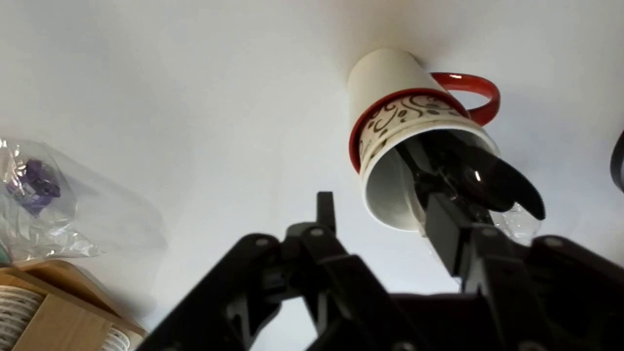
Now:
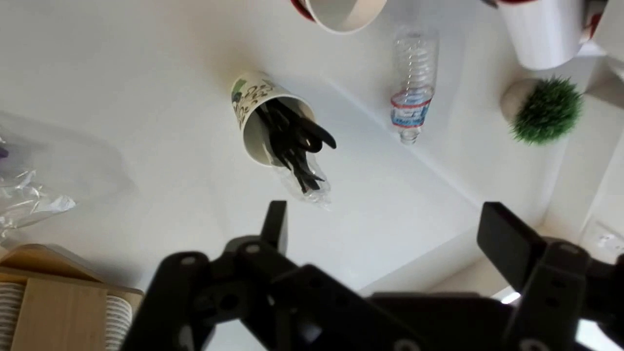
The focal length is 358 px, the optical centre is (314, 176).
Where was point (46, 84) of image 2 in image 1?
[111, 147]
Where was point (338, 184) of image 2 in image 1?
hidden
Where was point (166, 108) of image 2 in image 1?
[216, 193]
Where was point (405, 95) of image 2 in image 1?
hidden
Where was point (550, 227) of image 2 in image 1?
out of view
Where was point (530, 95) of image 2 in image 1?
out of view
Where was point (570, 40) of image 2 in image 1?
out of view
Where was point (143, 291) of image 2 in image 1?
[149, 327]
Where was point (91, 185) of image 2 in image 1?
[128, 233]
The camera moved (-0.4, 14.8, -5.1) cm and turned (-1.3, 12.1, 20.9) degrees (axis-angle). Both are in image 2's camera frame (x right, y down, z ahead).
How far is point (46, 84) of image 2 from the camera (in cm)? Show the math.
In image 1: (111, 147)
Lens distortion: small
With the camera's turn undone = (111, 147) rotated by (1.3, -12.1, -20.9) degrees = (-1, 235)
Shift in y = 235 - 84 = 151 px
Pixels from centre = 235 - 176 = 59 px
Depth = (focal length * move down - pixels from centre * move ahead) / shift = (358 * 14.8 - 59 * (-5.1)) / 151 = (5298.4 - (-300.9)) / 151 = 5599.3 / 151 = 37.1 cm
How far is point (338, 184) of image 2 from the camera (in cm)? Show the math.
In image 1: hidden, so can't triangulate
Depth by eye ≈ 63.2 cm
